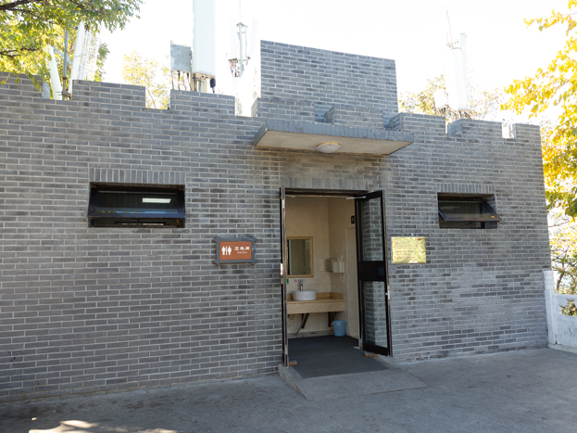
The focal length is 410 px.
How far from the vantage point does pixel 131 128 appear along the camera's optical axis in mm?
5305

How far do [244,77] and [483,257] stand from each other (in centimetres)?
507

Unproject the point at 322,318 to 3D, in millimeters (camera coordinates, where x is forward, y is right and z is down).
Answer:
(8459, 718, 2126)

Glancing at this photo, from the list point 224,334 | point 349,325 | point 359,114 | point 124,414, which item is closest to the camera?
point 124,414

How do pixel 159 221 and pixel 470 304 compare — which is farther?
pixel 470 304

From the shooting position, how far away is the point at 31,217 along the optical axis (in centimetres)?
484

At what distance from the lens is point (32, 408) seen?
4374 millimetres

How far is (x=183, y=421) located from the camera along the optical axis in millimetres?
4020

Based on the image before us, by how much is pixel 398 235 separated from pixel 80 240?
444cm

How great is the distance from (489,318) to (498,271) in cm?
81

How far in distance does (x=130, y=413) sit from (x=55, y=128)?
345cm

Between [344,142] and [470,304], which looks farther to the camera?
[470,304]

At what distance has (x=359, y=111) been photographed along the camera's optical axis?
634 cm

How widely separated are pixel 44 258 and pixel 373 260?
4394 millimetres

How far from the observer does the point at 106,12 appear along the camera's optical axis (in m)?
5.12

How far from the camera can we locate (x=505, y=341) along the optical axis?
667 cm

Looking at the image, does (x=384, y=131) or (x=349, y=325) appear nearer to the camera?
(x=384, y=131)

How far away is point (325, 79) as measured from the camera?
641 centimetres

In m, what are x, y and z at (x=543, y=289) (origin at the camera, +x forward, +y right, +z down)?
(7.03, 4.46, 1.28)

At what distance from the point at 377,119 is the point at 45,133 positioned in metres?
4.66

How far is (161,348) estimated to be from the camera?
201 inches

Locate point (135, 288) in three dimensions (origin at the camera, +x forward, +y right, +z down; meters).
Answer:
(5.09, -1.91, 0.90)

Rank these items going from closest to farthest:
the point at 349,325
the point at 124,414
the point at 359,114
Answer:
the point at 124,414
the point at 359,114
the point at 349,325
